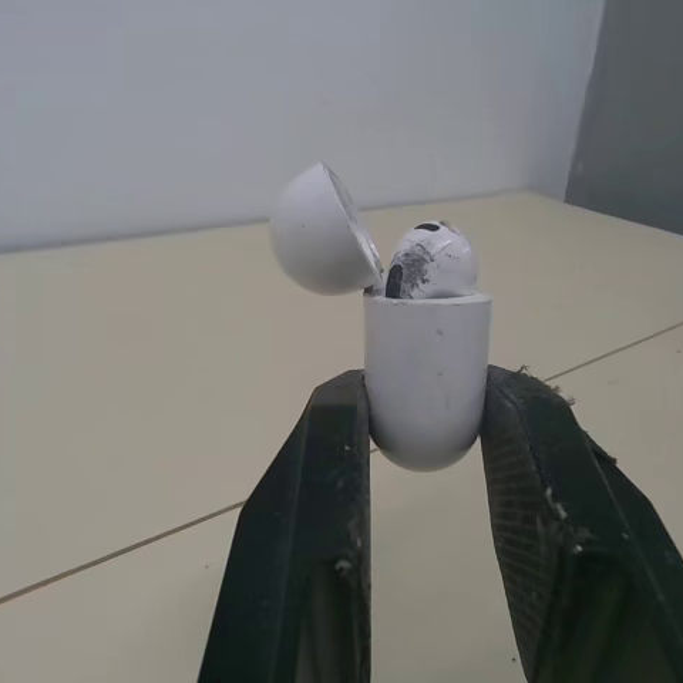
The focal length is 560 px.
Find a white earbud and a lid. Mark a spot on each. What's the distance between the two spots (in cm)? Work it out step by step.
White earbud: pixel (434, 263), depth ≈ 8.2 cm
Lid: pixel (325, 249), depth ≈ 8.3 cm
Offset across the image ≈ 1.6 cm
Depth offset = 8.3 - 8.2 = 0.1 cm
Total distance = sqrt(offset across the image^2 + depth offset^2) = sqrt(1.6^2 + 0.1^2) = 1.6 cm
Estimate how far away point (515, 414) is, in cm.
7.4
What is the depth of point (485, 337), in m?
0.08
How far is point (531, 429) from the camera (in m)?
0.07
